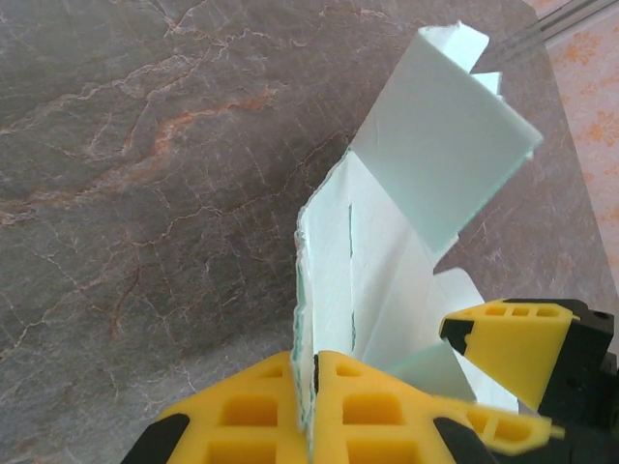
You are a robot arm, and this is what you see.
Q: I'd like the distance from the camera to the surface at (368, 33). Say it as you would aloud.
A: twelve inches
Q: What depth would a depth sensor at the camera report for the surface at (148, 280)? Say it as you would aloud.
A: six inches
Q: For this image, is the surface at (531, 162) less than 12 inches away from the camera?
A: no
